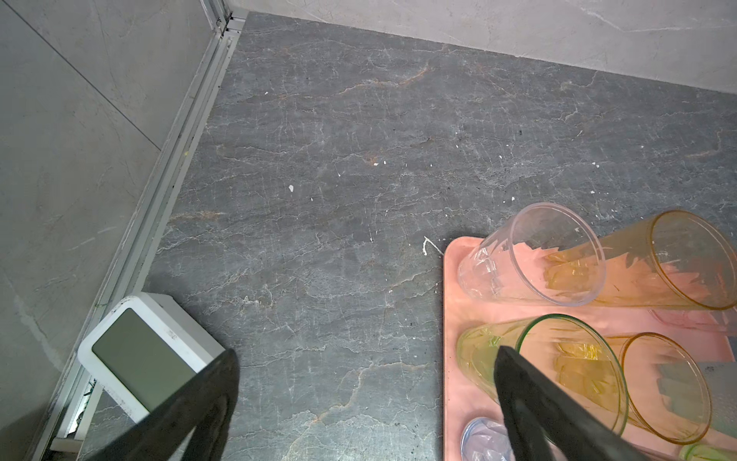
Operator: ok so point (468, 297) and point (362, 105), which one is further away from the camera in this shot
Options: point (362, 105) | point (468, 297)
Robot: point (362, 105)
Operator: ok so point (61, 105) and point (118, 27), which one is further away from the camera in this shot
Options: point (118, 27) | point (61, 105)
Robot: point (118, 27)
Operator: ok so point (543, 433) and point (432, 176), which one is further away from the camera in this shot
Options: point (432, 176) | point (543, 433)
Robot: point (432, 176)
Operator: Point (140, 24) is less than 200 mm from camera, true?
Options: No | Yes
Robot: No
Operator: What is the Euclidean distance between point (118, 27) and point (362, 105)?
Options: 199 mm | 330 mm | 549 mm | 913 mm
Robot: 330 mm
